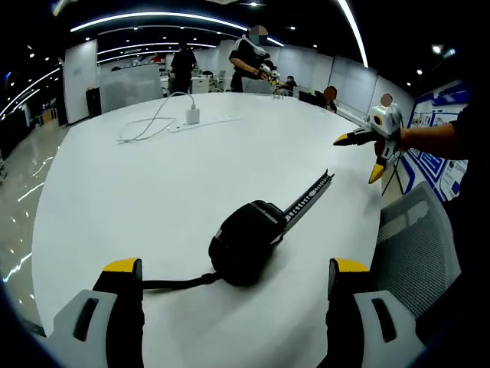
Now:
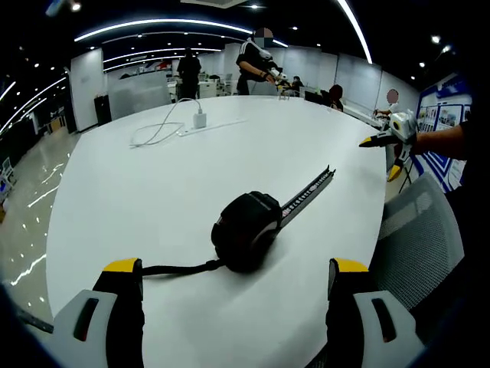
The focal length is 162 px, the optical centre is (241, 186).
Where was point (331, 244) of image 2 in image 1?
[330, 251]
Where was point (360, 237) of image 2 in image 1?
[359, 244]
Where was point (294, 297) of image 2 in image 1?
[295, 308]
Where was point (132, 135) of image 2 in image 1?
[122, 129]
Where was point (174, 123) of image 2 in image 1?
[166, 118]
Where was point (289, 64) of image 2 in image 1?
[283, 63]
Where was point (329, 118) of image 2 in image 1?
[323, 120]
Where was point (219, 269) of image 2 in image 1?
[216, 283]
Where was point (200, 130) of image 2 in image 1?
[192, 127]
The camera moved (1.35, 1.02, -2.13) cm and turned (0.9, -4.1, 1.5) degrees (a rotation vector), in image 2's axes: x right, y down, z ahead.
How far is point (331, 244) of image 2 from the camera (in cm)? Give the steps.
In image 1: (330, 251)
Lens distortion: too large to triangulate
Depth ≈ 22.4 cm
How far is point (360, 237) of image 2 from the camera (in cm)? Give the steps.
In image 1: (359, 244)
Lens distortion: too large to triangulate
Depth ≈ 23.1 cm
